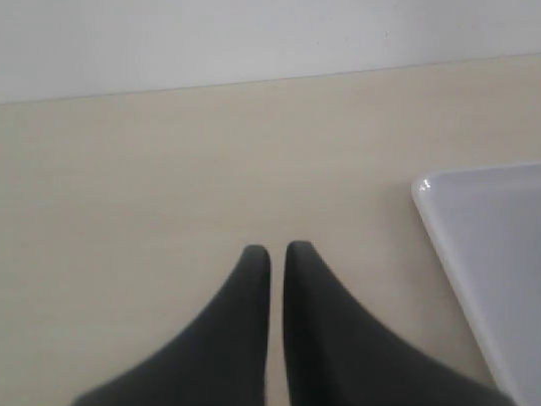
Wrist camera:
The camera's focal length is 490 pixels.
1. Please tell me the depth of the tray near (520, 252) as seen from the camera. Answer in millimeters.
around 367 millimeters
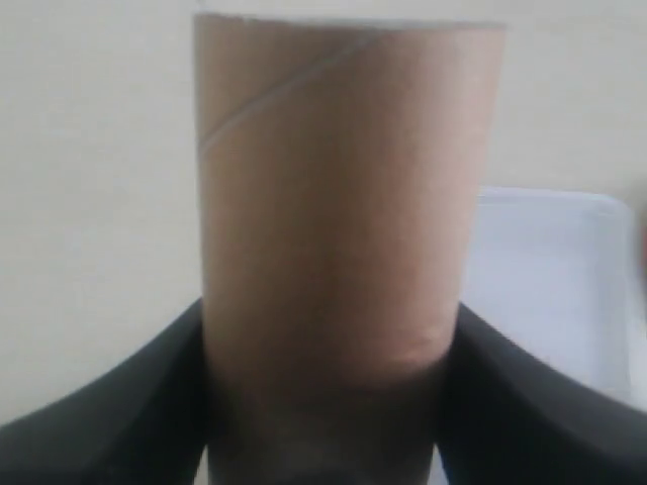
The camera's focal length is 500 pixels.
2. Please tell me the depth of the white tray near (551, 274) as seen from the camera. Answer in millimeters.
around 397 millimeters
